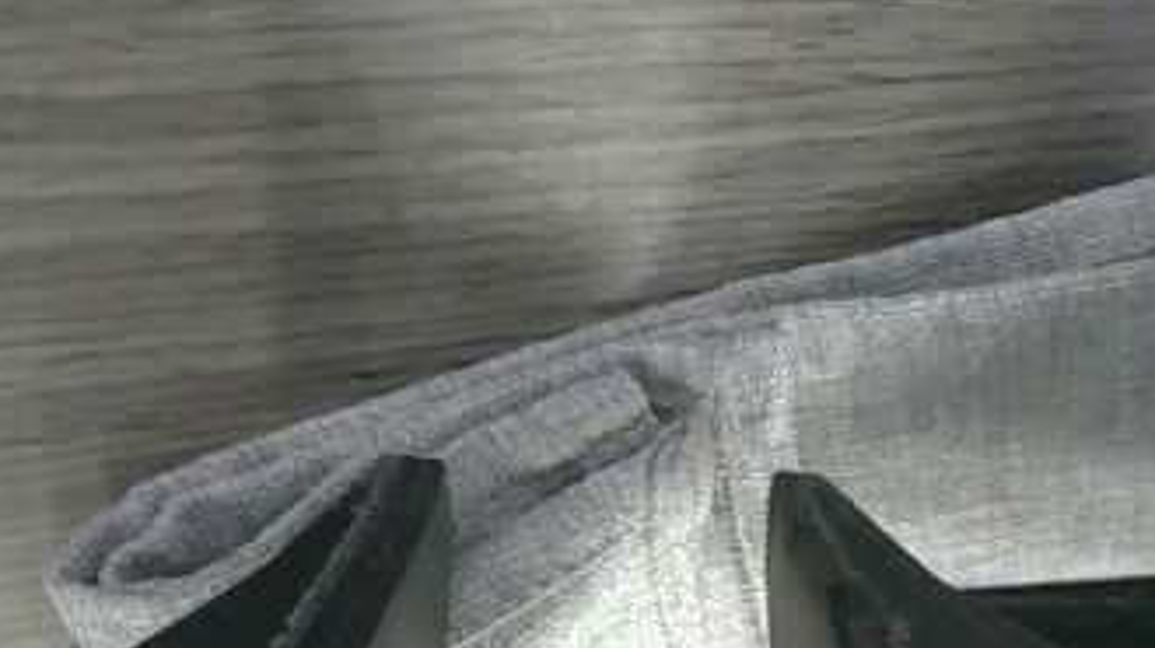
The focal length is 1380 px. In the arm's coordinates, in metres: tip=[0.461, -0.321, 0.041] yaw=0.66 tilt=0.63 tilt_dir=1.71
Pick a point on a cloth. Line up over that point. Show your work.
Cloth: at (1086, 387)
Going straight down, the gripper lands at: (581, 467)
Offset right in the image ≈ 0.064 m
Offset up in the image ≈ 0.004 m
Image right, in the arm's axes = (cos(yaw), sin(yaw)) = (cos(0.66), sin(0.66)) = (0.790, 0.613)
Image up, in the arm's axes = (-sin(yaw), cos(yaw)) = (-0.613, 0.790)
Move = offset right * image right + offset up * image up = 0.064 * (0.790, 0.613) + 0.004 * (-0.613, 0.790) = (0.048, 0.042) m
Target = tip + move = (0.461, -0.321) + (0.048, 0.042) = (0.509, -0.279) m
Length of the move = sqrt(0.048^2 + 0.042^2) = 0.064 m
Lined up before the move (within 0.02 m)? 0.064 >= 0.02, so no
